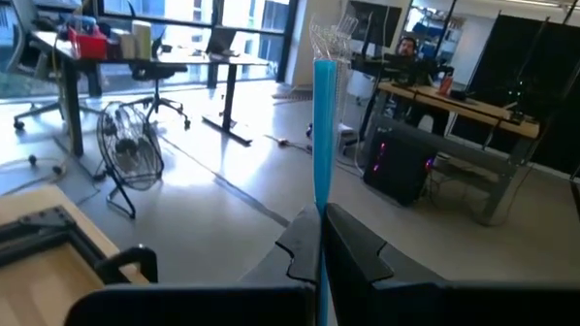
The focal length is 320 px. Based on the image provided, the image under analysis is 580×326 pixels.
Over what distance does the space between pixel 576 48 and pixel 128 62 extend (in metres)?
4.251

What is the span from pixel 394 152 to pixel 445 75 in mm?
945

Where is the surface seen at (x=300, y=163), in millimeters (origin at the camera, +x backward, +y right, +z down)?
(-2781, 91, 4)

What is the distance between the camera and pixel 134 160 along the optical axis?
1928mm

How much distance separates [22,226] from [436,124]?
9.183 feet

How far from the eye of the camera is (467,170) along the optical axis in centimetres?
277.2

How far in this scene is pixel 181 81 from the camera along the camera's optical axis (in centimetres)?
388.3

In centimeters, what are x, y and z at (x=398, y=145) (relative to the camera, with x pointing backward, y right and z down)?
(-247.4, 85.5, -14.2)

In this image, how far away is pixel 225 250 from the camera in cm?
165.3

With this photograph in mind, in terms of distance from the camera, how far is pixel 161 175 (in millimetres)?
2192

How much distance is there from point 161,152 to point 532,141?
2779 mm

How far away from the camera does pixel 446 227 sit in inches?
89.90

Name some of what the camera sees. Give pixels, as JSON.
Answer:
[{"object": "thin blue utensil", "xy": [323, 132]}]

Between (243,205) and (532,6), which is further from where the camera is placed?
(532,6)

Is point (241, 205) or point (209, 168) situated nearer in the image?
point (241, 205)

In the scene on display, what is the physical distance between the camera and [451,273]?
71.98 inches

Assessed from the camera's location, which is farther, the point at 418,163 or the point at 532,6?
the point at 532,6

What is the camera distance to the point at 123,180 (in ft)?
6.285
